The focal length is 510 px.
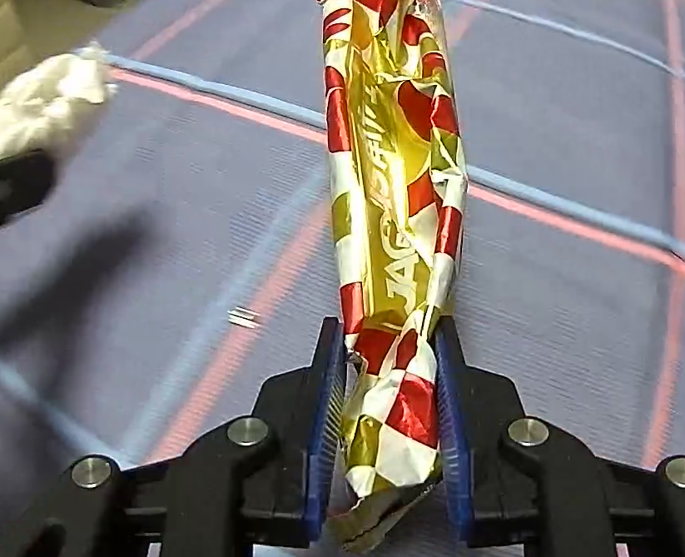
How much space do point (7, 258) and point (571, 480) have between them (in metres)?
0.224

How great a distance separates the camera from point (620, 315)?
0.581ft

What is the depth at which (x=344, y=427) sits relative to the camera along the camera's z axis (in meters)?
0.100

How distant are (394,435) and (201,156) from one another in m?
0.170

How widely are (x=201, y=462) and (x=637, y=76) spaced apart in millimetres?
317

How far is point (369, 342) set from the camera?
0.342 ft

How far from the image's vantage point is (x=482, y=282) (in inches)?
7.36

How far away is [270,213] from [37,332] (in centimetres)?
10.7

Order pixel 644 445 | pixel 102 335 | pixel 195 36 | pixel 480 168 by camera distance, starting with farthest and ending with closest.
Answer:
pixel 195 36 > pixel 480 168 > pixel 102 335 > pixel 644 445

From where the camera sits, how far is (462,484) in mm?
69

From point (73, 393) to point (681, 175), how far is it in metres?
0.289

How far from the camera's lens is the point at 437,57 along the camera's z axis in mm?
130

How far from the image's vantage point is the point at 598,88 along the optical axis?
0.833 feet

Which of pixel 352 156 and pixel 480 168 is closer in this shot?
pixel 352 156

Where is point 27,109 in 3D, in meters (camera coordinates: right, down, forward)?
(-0.102, -0.049, 0.134)

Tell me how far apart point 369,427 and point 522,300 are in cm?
10.8

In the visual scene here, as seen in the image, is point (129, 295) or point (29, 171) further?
point (129, 295)

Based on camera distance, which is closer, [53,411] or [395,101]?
[395,101]

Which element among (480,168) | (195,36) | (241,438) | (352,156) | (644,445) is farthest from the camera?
(195,36)

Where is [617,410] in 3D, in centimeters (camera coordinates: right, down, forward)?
(9.4, 4.9, 15.7)

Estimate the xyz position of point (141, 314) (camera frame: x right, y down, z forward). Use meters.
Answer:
(-0.074, 0.015, 0.180)

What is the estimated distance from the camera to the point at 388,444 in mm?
94

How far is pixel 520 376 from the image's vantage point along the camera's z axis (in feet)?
0.546
